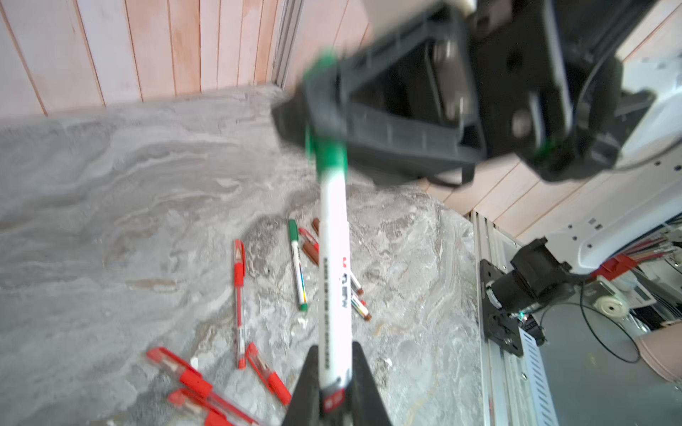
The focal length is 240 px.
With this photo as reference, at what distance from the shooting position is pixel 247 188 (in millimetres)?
398

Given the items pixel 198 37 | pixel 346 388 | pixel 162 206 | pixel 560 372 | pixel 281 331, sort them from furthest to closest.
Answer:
pixel 198 37 → pixel 560 372 → pixel 162 206 → pixel 281 331 → pixel 346 388

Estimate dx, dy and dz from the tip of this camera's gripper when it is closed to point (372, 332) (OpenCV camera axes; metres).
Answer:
(0.051, 0.096, 0.229)

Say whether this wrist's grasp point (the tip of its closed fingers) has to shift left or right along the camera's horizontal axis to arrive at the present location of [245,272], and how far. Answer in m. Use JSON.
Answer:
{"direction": "left", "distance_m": 0.114}

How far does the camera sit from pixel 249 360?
9.66 inches

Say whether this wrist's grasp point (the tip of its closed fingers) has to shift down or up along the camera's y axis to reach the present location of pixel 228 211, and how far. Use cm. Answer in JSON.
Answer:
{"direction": "up", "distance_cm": 5.9}

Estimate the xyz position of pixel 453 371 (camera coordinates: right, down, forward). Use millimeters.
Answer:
(167, 203, 337)

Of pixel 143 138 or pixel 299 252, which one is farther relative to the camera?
pixel 143 138

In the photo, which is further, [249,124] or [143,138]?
[249,124]

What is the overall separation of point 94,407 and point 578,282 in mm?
582

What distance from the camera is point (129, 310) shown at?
233 mm

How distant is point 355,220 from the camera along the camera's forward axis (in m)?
0.458

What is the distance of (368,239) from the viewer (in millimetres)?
439

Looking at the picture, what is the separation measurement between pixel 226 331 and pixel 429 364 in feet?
0.878

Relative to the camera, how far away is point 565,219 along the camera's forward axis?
25.04 inches

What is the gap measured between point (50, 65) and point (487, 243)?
2.877ft

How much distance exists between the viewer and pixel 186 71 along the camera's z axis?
496 mm

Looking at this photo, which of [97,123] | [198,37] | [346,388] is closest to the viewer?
[346,388]

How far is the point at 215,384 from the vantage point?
0.735 ft

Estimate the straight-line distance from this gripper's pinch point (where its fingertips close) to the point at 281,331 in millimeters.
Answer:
206

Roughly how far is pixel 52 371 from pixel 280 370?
0.182 metres

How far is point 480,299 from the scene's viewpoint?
46.2 centimetres

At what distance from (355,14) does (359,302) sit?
66.0 cm

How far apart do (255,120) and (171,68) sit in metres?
0.173

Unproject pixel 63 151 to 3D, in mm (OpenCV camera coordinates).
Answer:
(-352, -82, 309)

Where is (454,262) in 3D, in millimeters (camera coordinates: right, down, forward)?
(252, 88, 504)

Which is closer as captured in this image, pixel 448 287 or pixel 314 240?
pixel 314 240
